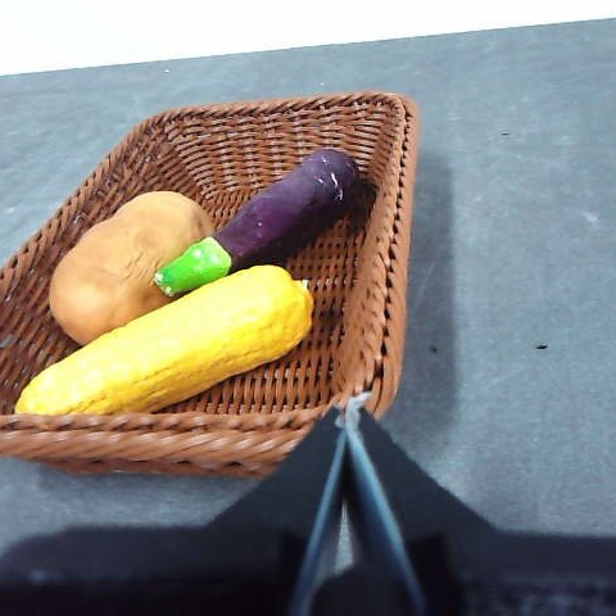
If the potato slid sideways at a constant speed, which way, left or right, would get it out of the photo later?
Right.
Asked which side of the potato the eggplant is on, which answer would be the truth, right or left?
Right.
